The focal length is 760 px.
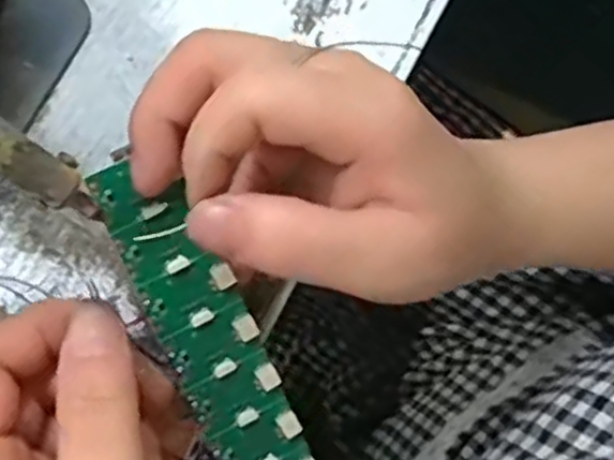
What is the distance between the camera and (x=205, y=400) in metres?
0.254

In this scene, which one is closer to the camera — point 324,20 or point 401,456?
point 324,20

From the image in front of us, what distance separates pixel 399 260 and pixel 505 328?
0.778ft

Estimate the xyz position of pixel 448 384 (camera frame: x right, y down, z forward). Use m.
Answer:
(0.075, 0.083, 0.429)

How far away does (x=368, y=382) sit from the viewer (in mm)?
480

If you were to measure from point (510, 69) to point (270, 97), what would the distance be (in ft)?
3.043

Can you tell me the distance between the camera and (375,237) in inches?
8.49

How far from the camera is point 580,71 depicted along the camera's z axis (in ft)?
3.430

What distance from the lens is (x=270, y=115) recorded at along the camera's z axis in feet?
0.651

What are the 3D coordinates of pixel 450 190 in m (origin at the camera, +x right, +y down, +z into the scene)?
(0.041, -0.012, 0.225)

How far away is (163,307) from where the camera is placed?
241 millimetres

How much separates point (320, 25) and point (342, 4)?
12 millimetres

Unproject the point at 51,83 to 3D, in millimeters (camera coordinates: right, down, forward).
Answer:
(-99, -57, 283)

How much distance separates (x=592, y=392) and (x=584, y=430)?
0.050ft

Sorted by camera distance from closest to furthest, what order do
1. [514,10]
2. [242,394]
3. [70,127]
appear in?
[242,394]
[70,127]
[514,10]

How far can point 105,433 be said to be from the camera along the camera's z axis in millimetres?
189

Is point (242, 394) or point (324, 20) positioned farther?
point (324, 20)

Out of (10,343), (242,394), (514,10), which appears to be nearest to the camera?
(10,343)

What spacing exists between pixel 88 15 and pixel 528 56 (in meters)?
0.864

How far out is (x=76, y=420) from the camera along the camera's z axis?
0.191 meters

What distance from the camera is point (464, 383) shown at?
0.420 m

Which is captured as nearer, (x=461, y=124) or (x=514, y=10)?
(x=461, y=124)

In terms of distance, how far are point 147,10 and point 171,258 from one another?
116 mm
